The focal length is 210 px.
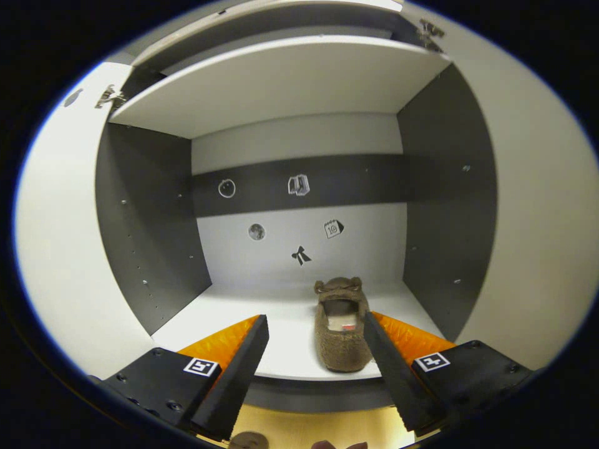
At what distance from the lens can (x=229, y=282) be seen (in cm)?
49.0

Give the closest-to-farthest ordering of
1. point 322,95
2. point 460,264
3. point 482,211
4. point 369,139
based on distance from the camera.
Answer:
point 482,211, point 460,264, point 322,95, point 369,139

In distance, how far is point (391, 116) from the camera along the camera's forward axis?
355 millimetres

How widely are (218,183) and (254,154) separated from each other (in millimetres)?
116

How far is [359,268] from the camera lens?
0.435m

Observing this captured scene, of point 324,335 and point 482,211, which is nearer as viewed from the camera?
point 482,211

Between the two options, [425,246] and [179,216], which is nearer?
[425,246]

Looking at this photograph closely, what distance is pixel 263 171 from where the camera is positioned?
0.423 metres

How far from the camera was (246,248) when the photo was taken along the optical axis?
0.464 metres

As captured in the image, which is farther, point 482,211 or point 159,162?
point 159,162

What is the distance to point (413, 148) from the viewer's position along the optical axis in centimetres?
30.3

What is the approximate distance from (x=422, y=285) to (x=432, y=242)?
104 mm

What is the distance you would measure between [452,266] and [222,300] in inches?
17.81

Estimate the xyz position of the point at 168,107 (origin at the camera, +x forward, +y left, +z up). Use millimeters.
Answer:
(216, 215, 215)

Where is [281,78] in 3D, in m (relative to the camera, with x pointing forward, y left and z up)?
(0.212, 0.030, 0.235)

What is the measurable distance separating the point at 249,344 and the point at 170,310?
13.34 inches

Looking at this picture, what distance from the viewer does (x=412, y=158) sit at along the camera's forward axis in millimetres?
315

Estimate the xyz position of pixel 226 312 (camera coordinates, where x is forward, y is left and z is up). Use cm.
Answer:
(35.7, 15.4, -20.4)

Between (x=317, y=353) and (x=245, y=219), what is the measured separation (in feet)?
1.136

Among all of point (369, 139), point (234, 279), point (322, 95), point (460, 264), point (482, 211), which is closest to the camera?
point (482, 211)

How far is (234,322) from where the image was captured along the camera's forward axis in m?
0.322

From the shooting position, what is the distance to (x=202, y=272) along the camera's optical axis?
46.5 centimetres

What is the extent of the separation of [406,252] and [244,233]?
0.376 metres
